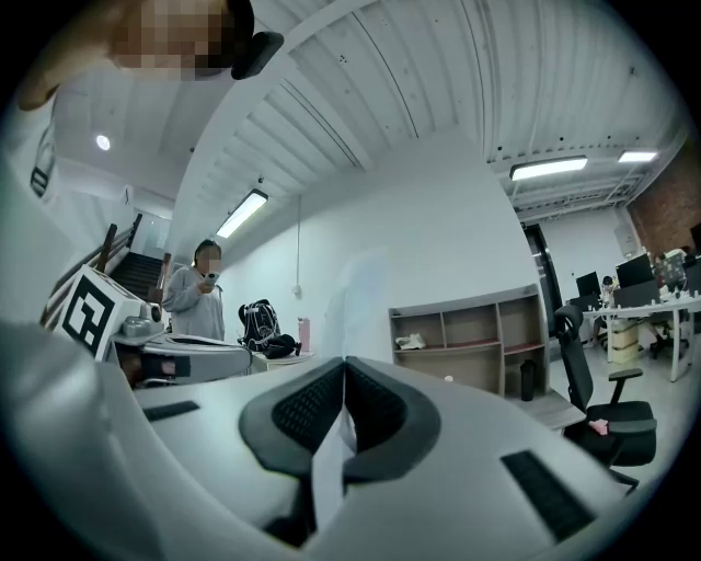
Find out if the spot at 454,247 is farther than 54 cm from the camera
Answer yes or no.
yes
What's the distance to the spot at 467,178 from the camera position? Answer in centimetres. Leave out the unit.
101
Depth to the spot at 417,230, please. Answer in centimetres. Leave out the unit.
118
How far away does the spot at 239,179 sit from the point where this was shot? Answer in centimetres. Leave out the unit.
164
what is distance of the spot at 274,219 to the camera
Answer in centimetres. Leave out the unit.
237
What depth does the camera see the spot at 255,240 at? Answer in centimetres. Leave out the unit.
262
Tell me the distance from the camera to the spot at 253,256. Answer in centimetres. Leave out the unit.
255
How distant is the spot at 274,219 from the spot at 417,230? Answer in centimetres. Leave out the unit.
214
